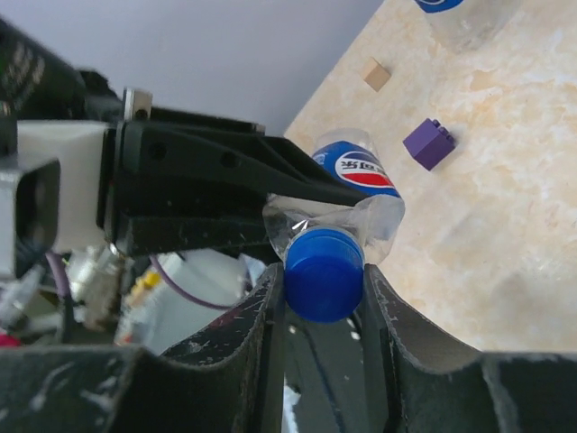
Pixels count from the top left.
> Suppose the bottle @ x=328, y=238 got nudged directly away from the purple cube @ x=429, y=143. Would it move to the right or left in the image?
left
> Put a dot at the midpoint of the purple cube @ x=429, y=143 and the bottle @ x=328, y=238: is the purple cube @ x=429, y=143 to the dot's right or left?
right
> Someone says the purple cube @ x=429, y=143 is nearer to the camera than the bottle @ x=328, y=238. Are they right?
no
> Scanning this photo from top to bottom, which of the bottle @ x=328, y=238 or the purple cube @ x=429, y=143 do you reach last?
the bottle
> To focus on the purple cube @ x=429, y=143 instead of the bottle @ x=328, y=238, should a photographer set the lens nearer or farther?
farther
